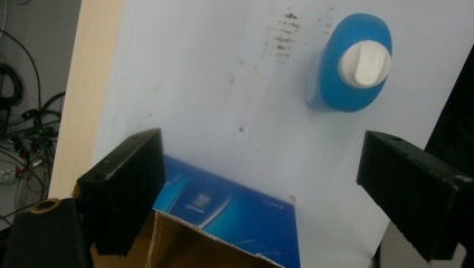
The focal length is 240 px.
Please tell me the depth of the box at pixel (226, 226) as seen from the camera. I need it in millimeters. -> 262
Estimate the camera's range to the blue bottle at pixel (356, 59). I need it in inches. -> 7
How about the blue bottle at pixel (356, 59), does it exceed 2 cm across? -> Yep.
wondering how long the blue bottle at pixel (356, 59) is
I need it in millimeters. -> 78
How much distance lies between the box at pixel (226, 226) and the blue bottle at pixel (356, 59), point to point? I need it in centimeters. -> 20
